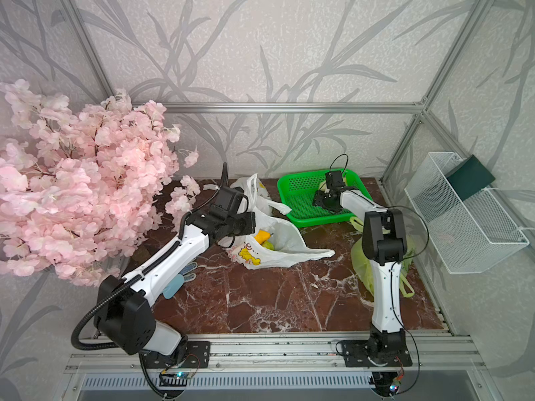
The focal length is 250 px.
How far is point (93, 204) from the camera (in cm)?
55.2
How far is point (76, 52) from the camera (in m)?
0.78
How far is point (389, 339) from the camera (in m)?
0.65
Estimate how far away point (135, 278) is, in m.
0.44
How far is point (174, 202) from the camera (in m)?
0.66
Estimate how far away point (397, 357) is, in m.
0.74
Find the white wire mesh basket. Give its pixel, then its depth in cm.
(475, 238), 62.1 cm
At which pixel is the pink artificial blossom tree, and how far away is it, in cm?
(72, 190), 42.7 cm
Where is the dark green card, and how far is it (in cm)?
(467, 179), 74.4 cm
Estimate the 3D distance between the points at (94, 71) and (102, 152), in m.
0.47
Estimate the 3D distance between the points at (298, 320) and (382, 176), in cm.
84.5
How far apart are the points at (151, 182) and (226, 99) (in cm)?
53.6
